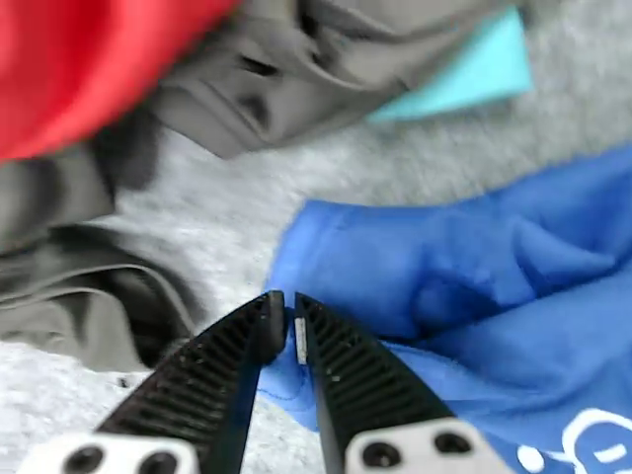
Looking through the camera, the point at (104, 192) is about 0.165 metres away.
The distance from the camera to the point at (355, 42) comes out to 0.126 metres.
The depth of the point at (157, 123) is 0.158 metres.
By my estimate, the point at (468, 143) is 0.159 metres from the camera.
